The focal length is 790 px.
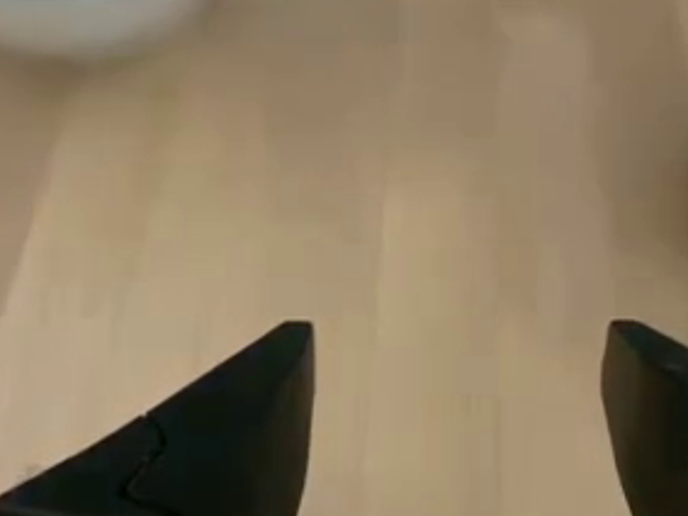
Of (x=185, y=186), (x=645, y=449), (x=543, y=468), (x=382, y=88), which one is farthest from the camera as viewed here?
(x=382, y=88)

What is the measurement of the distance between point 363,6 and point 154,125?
4.57 inches

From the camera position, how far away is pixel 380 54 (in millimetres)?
360

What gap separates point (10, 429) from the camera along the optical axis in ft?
0.923

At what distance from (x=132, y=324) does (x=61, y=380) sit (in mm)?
31

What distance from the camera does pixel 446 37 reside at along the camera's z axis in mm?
366

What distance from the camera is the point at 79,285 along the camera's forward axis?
0.305 metres

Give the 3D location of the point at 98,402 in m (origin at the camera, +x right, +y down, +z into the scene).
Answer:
(-0.086, 0.051, 0.286)

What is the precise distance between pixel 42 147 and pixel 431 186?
0.163 metres

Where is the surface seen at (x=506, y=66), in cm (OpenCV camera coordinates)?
(7.6, -8.9, 35.8)

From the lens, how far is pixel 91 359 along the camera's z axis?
0.961 ft

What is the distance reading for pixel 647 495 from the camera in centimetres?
9.0

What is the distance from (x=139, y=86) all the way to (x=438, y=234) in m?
0.148

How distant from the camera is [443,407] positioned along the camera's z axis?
0.942ft

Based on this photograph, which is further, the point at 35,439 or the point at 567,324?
the point at 567,324

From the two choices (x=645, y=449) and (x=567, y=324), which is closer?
(x=645, y=449)

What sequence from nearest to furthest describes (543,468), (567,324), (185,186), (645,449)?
(645,449), (543,468), (567,324), (185,186)

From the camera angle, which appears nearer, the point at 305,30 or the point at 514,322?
the point at 514,322

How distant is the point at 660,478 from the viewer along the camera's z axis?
8.6cm

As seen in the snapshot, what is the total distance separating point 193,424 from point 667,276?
279 mm

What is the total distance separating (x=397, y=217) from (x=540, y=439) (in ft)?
0.337

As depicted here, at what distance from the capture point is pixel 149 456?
0.221 feet

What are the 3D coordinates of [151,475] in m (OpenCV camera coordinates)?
(-0.015, 0.017, 0.064)
